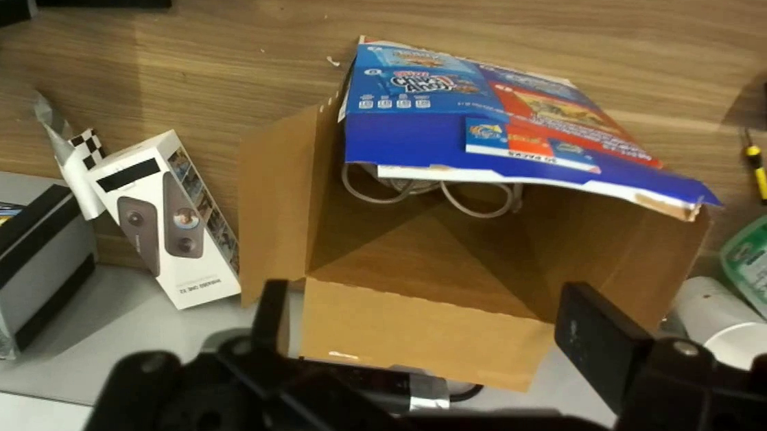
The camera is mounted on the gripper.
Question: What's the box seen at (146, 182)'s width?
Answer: Approximately 0.122m

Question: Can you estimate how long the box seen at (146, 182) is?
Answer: Approximately 0.234m

